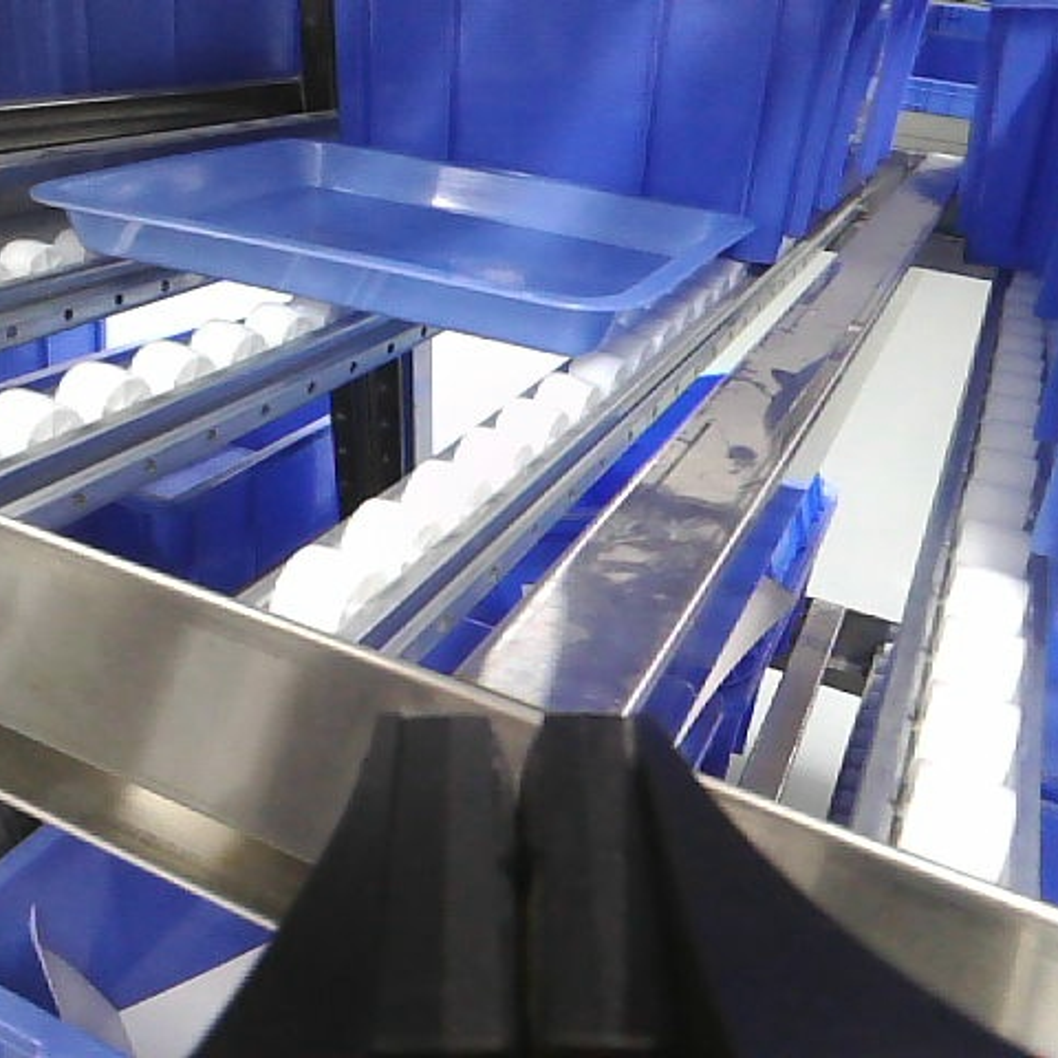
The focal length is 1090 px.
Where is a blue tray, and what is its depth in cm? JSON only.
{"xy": [386, 232], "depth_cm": 65.6}
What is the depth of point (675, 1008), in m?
0.074
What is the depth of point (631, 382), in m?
0.511
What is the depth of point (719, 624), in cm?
30.7
